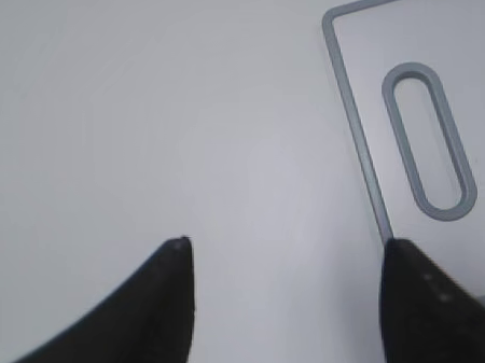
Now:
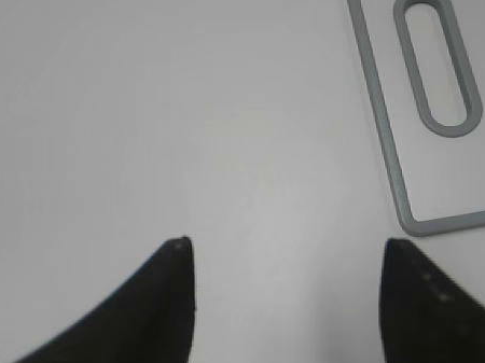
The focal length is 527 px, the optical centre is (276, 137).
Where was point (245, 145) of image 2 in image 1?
[243, 235]
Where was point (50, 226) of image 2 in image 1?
[58, 326]
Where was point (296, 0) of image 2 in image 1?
[285, 80]
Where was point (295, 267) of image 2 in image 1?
[301, 359]
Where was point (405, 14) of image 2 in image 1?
[394, 90]
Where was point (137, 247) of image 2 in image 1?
hidden
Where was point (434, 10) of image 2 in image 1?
[424, 86]
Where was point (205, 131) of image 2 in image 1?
[203, 222]
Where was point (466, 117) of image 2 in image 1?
[460, 200]
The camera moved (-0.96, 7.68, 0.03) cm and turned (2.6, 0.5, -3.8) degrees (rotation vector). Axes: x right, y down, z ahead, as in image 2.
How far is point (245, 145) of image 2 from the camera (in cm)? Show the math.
Same point in image 1: (243, 235)
Lens distortion: small
Corrected for the turn = (243, 235) rotated by (-2.6, -0.5, 3.8) degrees = (231, 257)
Disparity in y = 257 - 145 = 112 px
Pixels from centre = 257 - 137 = 120 px
Depth = (focal length · move down - pixels from centre · move ahead) / disparity = (527 · 7.68 - 120 · 0.03) / 112 = (4047.36 - 3.6) / 112 = 4043.76 / 112 = 36.1 cm
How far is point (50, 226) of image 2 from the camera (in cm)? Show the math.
Same point in image 1: (58, 326)
Lens distortion: small
Corrected for the turn = (58, 326) rotated by (-2.6, -0.5, 3.8) degrees = (36, 339)
Disparity in y = 339 - 226 = 113 px
Pixels from centre = 339 - 137 = 202 px
Depth = (focal length · move down - pixels from centre · move ahead) / disparity = (527 · 7.68 - 202 · 0.03) / 113 = (4047.36 - 6.06) / 113 = 4041.3 / 113 = 35.8 cm
